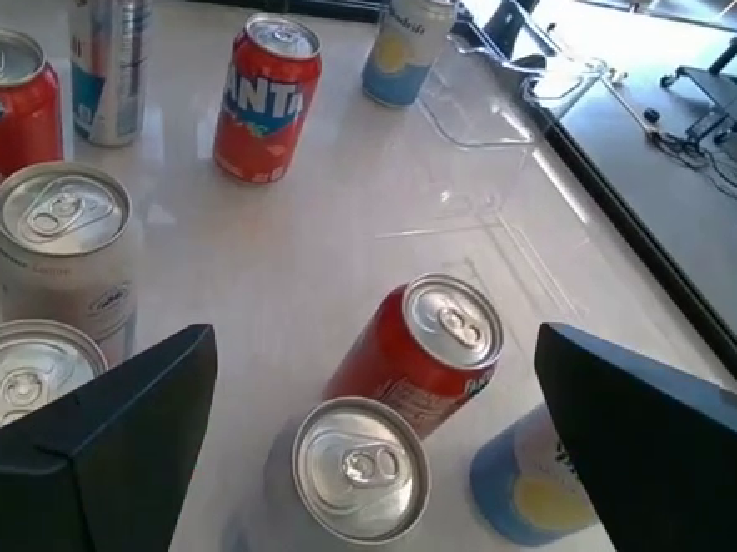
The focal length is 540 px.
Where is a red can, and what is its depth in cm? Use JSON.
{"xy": [431, 352], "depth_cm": 25.0}
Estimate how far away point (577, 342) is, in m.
0.093
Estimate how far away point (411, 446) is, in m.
0.220
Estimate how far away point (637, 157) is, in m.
2.673
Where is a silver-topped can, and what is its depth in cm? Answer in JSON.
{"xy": [357, 464], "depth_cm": 20.8}
